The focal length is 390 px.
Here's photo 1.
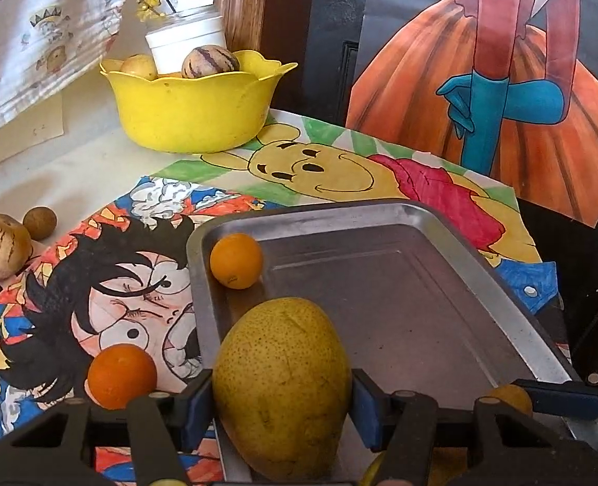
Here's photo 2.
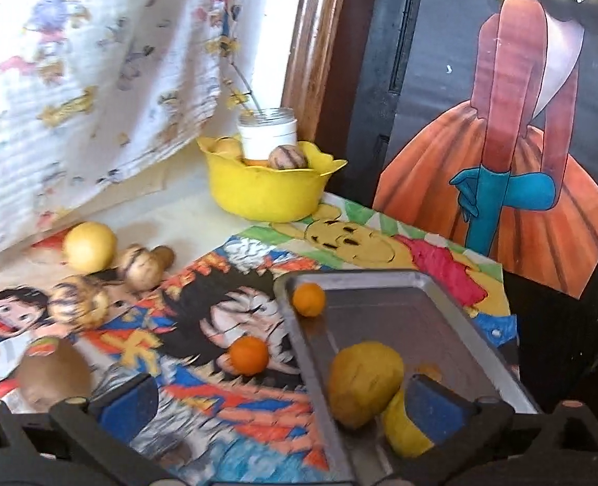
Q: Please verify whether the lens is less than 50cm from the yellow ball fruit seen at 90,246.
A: Yes
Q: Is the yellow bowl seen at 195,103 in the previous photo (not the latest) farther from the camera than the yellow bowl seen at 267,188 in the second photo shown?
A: No
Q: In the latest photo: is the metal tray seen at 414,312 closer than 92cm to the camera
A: Yes
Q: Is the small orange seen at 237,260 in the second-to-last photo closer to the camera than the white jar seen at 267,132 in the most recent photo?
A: Yes
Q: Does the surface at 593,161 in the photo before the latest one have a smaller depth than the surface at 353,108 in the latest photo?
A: Yes
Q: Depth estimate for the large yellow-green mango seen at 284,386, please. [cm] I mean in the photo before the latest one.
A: 11.5cm
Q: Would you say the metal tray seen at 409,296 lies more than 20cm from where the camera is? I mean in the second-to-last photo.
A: Yes
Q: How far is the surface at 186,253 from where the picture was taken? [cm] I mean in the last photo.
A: 45.4cm
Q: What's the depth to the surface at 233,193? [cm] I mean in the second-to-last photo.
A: 33.1cm
